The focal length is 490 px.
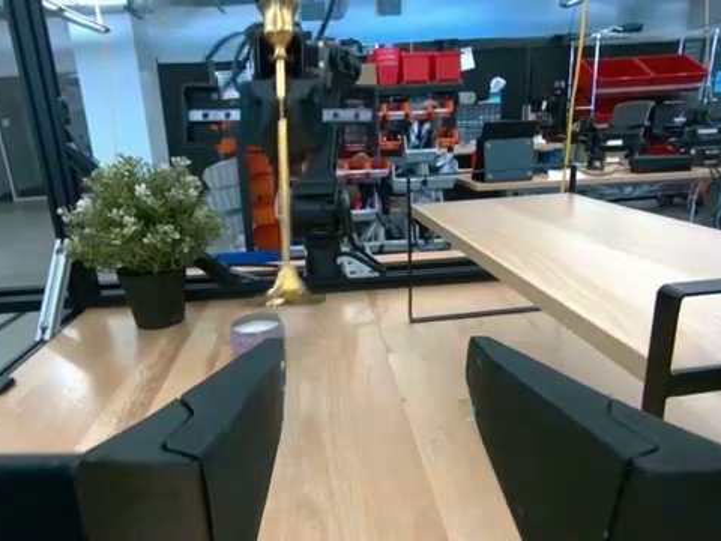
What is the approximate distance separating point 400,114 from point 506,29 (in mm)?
2914

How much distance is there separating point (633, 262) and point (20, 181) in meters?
4.973

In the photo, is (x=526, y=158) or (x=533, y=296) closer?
(x=533, y=296)

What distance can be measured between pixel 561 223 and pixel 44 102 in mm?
640

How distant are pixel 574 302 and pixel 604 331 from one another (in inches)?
1.48

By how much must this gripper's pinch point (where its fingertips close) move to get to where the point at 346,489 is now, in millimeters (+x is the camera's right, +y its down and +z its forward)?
(-13, 135, 230)

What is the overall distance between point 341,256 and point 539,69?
4534 millimetres

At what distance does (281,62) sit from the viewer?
45.0 centimetres

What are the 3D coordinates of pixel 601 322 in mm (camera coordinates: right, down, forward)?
(117, 25, 243)

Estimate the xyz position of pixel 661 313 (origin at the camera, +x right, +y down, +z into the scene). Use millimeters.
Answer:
(115, 17, 193)

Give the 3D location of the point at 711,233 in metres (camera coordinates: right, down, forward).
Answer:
(0.270, -0.028, 0.390)

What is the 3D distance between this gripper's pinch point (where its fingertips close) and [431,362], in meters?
0.415

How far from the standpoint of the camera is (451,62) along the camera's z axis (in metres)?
2.223

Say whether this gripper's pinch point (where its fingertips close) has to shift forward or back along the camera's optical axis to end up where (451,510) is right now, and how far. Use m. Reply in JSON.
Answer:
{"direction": "forward", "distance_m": 0.211}

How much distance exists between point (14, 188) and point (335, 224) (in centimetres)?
450.6

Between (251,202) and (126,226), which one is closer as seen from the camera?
(126,226)

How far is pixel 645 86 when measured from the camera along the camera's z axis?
145.79 inches

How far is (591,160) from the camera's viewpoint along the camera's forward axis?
103.79 inches

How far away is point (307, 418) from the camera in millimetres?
421

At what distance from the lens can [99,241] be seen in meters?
0.528

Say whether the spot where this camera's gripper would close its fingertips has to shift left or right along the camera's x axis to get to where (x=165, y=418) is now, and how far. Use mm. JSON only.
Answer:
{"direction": "left", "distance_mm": 30}

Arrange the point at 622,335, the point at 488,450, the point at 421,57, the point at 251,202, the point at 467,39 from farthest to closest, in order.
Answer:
the point at 467,39
the point at 251,202
the point at 421,57
the point at 622,335
the point at 488,450

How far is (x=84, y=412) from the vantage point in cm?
43.6

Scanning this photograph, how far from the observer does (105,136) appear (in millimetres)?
4203

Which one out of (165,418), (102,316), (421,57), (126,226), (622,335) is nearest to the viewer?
(165,418)

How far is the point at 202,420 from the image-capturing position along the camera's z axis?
0.065 m

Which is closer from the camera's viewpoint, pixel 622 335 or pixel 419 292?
pixel 622 335
